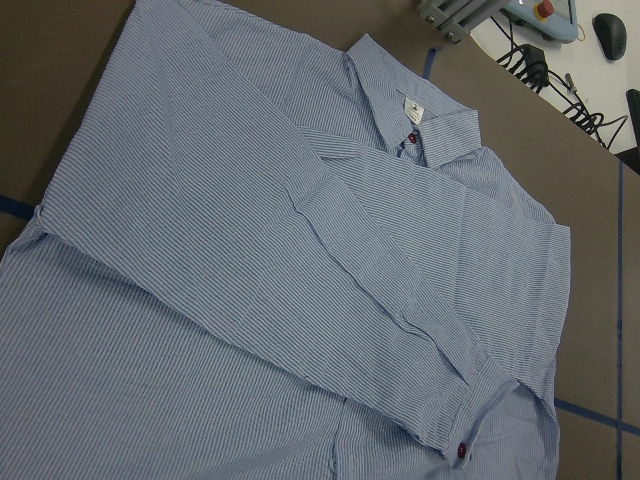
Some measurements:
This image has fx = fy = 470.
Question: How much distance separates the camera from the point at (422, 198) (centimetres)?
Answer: 48.1 centimetres

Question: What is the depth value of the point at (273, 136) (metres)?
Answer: 0.402 metres

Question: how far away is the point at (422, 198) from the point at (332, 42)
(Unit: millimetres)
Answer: 183 millimetres

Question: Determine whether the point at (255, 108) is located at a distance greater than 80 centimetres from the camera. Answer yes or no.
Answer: no

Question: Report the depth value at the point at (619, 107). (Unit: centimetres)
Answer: 100.3 centimetres

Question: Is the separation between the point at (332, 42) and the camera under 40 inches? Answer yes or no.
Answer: yes

